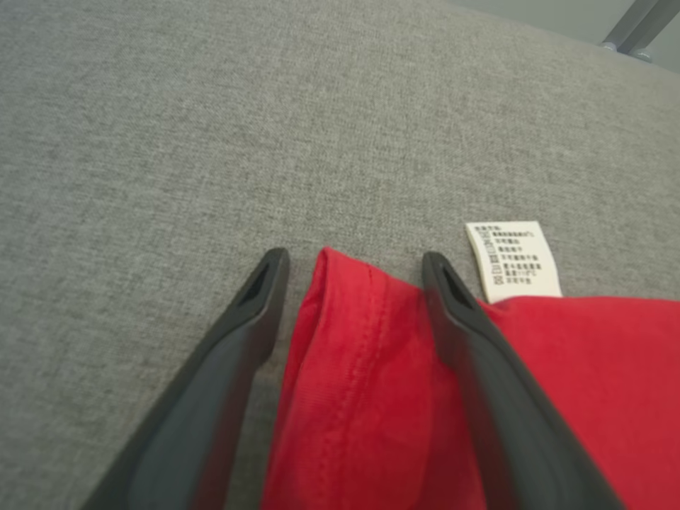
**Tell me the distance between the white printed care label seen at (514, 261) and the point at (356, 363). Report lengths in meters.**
approx. 0.056 m

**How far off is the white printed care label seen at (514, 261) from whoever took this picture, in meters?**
approx. 0.101 m

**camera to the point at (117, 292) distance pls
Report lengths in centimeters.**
approx. 8.5 cm

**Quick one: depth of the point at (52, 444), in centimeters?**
approx. 7.0 cm

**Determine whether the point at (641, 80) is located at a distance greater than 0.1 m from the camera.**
yes

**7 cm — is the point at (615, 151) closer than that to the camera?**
no

